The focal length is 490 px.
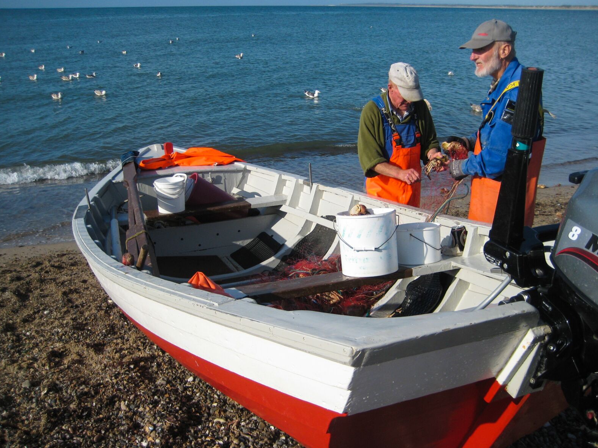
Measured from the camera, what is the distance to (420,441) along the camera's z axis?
2.66 m

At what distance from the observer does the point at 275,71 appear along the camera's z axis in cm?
2770

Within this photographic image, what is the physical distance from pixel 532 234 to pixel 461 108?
58.1 ft

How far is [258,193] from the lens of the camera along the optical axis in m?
6.37

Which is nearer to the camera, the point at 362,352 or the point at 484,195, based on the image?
the point at 362,352

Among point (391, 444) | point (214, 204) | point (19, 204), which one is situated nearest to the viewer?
point (391, 444)

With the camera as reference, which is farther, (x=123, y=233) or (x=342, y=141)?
(x=342, y=141)

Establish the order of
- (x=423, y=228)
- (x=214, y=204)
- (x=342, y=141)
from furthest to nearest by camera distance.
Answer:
(x=342, y=141)
(x=214, y=204)
(x=423, y=228)

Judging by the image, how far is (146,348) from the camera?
4.51 m

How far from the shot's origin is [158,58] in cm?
3281

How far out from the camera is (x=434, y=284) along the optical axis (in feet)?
12.1

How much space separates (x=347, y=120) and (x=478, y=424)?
50.7ft

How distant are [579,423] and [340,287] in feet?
6.62

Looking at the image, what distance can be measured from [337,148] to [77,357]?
36.6 feet

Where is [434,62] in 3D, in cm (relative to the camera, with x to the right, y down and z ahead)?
(887, -1057, 3171)

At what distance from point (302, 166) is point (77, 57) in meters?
28.6

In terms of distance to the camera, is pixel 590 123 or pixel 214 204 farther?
pixel 590 123

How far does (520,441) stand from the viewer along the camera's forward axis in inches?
128

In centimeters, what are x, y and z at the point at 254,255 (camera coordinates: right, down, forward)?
(-51, 36, 556)

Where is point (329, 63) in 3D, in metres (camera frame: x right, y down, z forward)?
(1.89, -10.04, 30.35)

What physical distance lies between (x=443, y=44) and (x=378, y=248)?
45874mm

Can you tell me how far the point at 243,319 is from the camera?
97.6 inches

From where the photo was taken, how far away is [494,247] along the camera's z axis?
2426 millimetres
